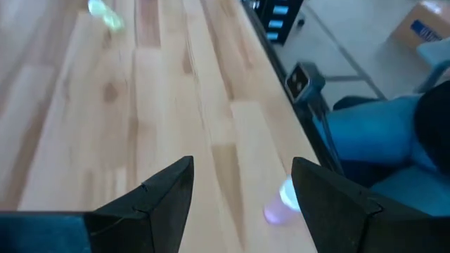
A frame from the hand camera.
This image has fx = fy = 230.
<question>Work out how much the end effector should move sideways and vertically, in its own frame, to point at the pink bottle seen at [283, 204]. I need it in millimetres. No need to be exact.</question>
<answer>right 38 and down 73</answer>
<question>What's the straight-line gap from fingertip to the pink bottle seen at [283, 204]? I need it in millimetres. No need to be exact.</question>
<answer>106</answer>
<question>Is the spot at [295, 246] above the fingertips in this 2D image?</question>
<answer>no</answer>
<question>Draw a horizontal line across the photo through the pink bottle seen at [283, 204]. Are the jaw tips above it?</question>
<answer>yes</answer>
